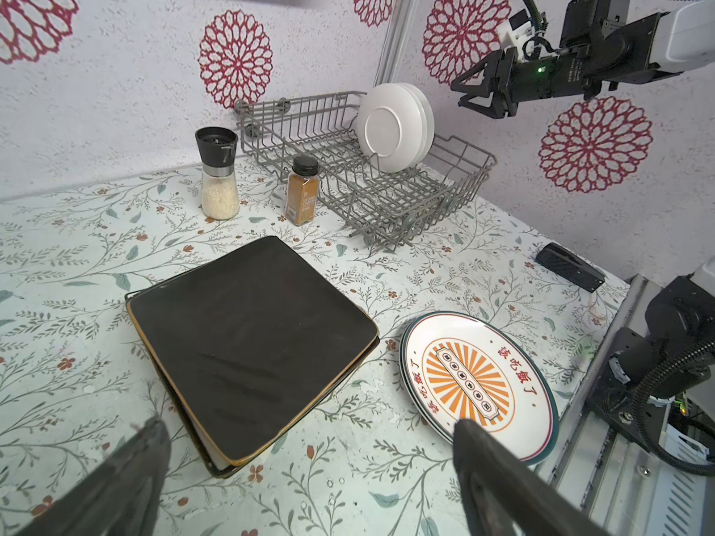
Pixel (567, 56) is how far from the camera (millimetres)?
511 mm.
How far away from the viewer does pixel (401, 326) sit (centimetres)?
44 cm.
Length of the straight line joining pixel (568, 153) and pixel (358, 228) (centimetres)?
50 cm.
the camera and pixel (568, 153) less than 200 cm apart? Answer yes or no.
Yes.
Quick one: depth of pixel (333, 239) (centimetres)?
54 cm.
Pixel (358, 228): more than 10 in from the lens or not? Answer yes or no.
Yes.
